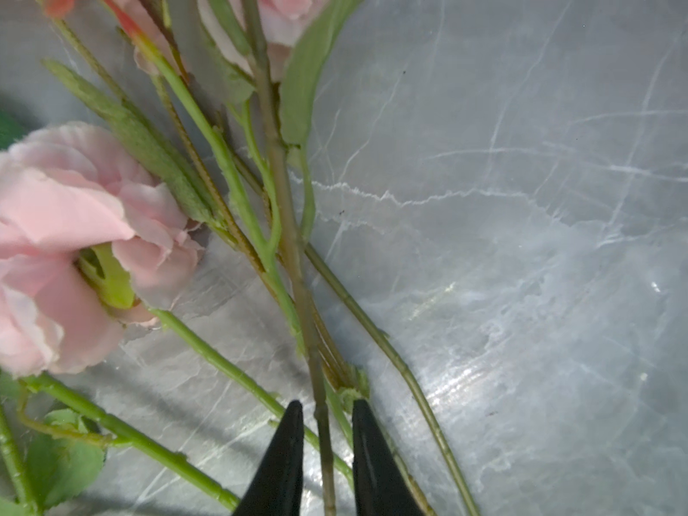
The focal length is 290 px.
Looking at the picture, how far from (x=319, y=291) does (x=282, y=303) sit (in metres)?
0.02

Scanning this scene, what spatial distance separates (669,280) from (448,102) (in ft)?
0.36

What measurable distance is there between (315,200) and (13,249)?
94mm

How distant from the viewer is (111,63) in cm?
11.6

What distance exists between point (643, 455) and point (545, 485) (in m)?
0.04

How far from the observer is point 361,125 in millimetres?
119

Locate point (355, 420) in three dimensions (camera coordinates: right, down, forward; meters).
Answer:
(0.003, 0.044, 0.085)

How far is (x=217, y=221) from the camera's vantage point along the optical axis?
105 millimetres

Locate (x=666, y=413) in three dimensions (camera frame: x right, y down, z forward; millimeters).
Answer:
(130, 59, 128)

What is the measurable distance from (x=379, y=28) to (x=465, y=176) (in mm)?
67

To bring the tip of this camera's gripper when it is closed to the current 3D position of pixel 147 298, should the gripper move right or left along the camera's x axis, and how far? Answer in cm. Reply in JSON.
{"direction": "left", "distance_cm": 5.8}

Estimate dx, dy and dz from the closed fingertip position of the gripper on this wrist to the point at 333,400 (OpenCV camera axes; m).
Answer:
(0.002, 0.006, 0.023)

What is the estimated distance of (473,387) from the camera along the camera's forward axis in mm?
126

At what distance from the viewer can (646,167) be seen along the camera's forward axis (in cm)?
12.1

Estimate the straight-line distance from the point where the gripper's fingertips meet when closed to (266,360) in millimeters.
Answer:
40

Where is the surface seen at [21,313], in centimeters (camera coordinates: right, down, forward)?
(-8.5, 1.4, 7.1)

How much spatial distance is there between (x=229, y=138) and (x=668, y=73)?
0.17 m

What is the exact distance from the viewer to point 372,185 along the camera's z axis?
120 millimetres

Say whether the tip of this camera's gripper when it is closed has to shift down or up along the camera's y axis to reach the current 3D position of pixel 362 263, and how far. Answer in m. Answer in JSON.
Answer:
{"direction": "up", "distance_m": 0.046}

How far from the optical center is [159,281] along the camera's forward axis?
0.306 feet

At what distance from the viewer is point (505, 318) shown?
0.408 ft

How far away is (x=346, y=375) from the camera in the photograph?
0.393 ft
